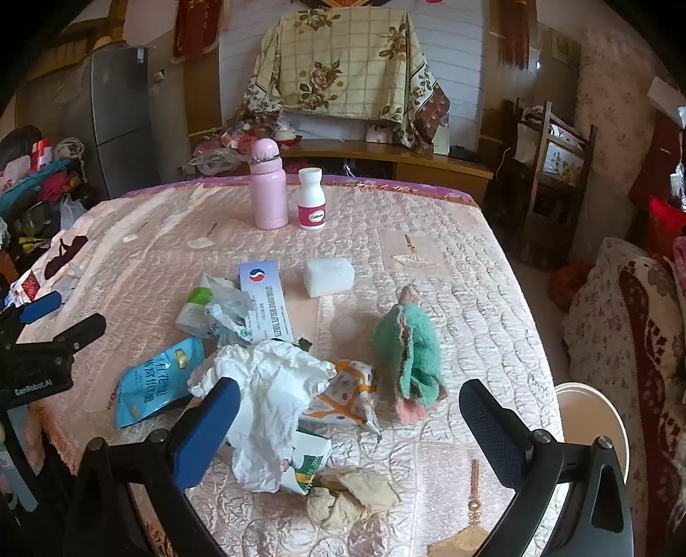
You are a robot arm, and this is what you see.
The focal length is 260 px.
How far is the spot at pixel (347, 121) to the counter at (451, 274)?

149.9 centimetres

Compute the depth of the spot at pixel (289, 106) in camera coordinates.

127.0 centimetres

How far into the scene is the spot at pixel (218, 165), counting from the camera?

127.1 centimetres

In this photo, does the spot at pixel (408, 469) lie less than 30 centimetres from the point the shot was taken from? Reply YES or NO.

YES

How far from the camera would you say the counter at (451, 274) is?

37.7 centimetres

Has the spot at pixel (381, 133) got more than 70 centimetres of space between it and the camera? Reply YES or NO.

YES

